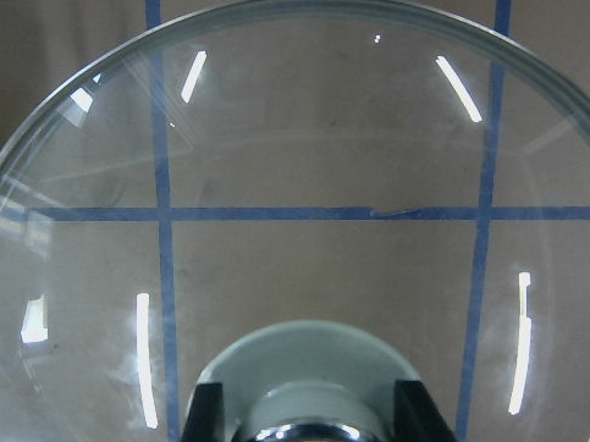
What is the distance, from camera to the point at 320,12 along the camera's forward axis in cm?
20.0

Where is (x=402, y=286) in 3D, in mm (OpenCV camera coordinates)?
(81, 49, 431)

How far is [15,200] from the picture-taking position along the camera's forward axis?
21.0cm

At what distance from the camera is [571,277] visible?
42.7 cm

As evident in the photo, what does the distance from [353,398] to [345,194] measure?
10.83 inches

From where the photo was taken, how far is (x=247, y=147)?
0.366 m

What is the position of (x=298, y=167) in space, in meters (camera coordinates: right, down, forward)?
(0.003, -0.038, 0.400)

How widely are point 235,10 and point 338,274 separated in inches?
10.44

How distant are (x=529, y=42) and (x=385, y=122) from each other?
0.397 feet

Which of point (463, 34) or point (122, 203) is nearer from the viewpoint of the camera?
point (463, 34)

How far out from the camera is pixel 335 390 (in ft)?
0.490

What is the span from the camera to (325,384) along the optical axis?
15.2cm

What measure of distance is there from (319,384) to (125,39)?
1.005 ft

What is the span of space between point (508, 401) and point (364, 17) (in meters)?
0.361

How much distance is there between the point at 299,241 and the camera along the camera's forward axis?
0.422 m

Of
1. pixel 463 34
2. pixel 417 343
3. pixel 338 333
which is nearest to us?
pixel 338 333

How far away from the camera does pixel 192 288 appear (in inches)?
16.37

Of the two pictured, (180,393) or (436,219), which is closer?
(180,393)

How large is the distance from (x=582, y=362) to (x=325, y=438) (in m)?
0.378

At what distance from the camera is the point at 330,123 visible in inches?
14.00

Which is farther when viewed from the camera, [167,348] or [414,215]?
[414,215]

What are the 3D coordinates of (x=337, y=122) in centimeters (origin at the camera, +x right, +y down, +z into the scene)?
(2.7, -6.2, 35.5)

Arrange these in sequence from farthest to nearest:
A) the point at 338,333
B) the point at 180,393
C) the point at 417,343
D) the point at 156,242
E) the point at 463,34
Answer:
the point at 417,343, the point at 156,242, the point at 180,393, the point at 463,34, the point at 338,333
